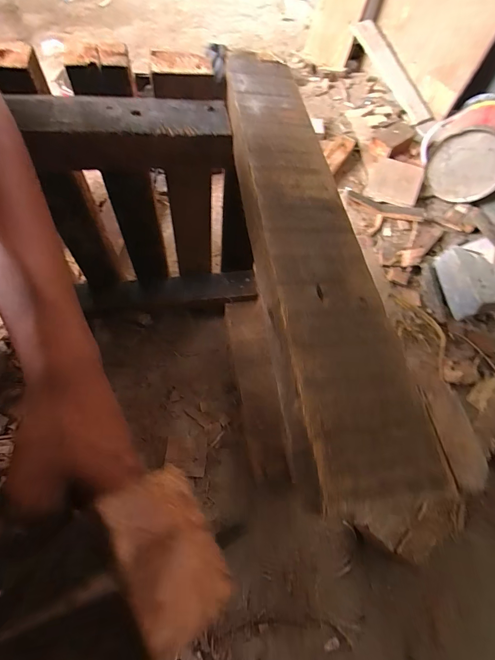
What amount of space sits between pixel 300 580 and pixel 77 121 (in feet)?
1.888

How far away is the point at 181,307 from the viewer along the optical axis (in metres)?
0.567

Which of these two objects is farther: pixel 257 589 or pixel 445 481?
pixel 257 589

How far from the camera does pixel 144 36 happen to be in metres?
1.145

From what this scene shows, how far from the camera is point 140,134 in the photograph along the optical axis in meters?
0.273

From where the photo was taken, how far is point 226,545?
43.4 cm

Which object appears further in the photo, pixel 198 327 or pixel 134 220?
pixel 198 327

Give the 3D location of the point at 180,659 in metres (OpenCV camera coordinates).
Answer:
(-0.082, 0.401, 0.387)

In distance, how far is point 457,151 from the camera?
2.257 feet

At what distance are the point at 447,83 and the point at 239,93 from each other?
0.904m

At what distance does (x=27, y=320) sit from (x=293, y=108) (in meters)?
0.262

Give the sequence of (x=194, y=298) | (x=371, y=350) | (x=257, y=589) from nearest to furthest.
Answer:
1. (x=371, y=350)
2. (x=257, y=589)
3. (x=194, y=298)

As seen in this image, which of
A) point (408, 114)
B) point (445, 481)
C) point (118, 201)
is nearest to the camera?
point (445, 481)

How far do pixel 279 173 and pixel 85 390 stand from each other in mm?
196

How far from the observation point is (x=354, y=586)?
0.427 meters

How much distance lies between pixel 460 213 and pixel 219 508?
0.796 metres

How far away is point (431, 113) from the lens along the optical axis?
2.940ft

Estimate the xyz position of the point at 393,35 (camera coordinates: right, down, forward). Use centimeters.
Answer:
(40.7, -82.2, 89.5)

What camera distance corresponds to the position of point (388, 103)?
0.924 metres

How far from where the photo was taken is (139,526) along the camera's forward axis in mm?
113

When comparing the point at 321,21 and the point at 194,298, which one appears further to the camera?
the point at 321,21

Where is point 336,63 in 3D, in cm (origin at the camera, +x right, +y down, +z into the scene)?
(28.0, -84.7, 101.5)

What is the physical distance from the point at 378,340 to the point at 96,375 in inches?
6.83
